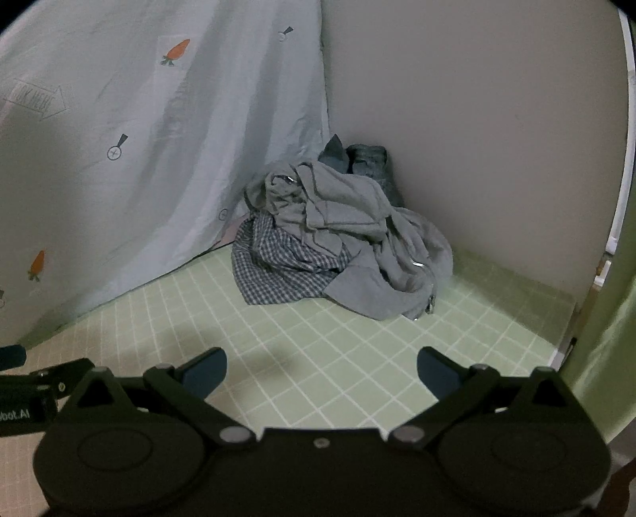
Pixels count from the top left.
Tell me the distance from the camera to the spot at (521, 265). 44.7 centimetres
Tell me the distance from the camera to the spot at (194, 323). 45.2 centimetres
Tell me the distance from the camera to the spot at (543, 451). 3.9 centimetres
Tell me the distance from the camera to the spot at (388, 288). 43.5 centimetres
